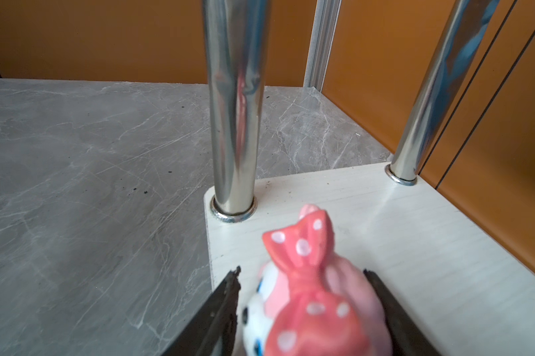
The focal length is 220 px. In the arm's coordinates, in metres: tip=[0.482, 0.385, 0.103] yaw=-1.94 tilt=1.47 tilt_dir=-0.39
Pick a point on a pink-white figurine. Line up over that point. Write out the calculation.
Pink-white figurine: at (313, 312)
Spot straight below the gripper: (298, 283)
Gap right in the image ≈ -0.001 m
Gap up in the image ≈ -0.023 m
Image right, in the arm's axes = (cos(yaw), sin(yaw)) = (cos(-1.94), sin(-1.94)) = (-0.361, -0.933)
Image up, in the arm's axes = (-sin(yaw), cos(yaw)) = (0.933, -0.361)
Move = gap right × image right + gap up × image up = -0.001 × (-0.361, -0.933) + (-0.023) × (0.933, -0.361) = (-0.021, 0.009) m
Goal = tip + move = (0.482, 0.385) + (-0.021, 0.009) = (0.461, 0.394) m
Distance to move = √((-0.021)² + 0.009²) = 0.023 m
Lined up already (within 0.02 m)? 0.023 ≥ 0.02, so no
